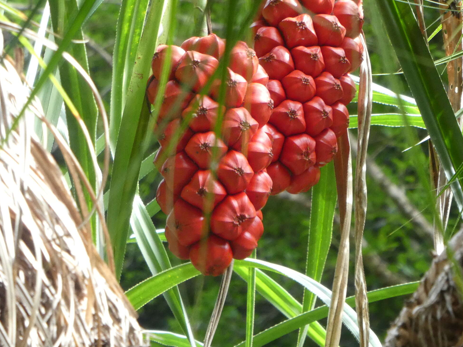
Quick check: width of the red fruit segment located at (184,223)? In centimeters, please. 3.1 cm
What is the maximum extent of the red pandanus fruit cluster located at (211,151)? In centimeters, please. 19.8 cm
How wide must the gripper open to fit around the red pandanus fruit cluster located at (211,151)? In centimeters, please. 9.5 cm
Please tell me the depth of the red pandanus fruit cluster located at (211,151) as seen from the camera. In centimeters, please. 78.9 cm
